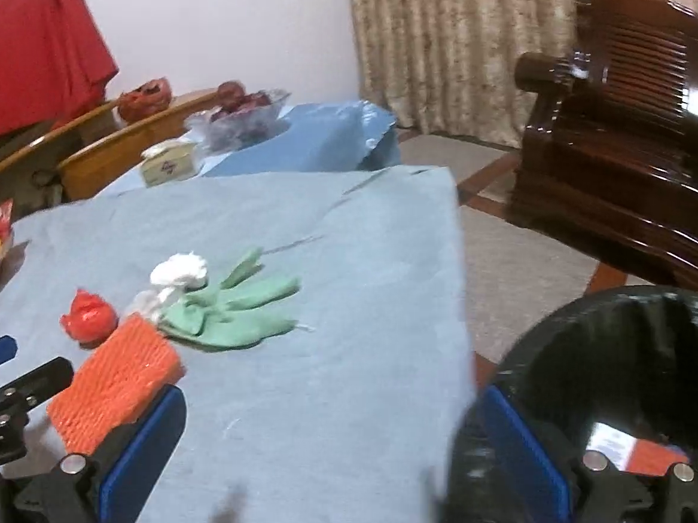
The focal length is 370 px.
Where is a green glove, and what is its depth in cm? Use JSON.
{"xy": [218, 316], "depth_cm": 30.8}
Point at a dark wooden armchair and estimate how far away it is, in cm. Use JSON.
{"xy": [633, 159], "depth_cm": 81.6}
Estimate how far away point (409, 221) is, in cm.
38.8
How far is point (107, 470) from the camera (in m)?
0.06
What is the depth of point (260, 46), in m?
1.79
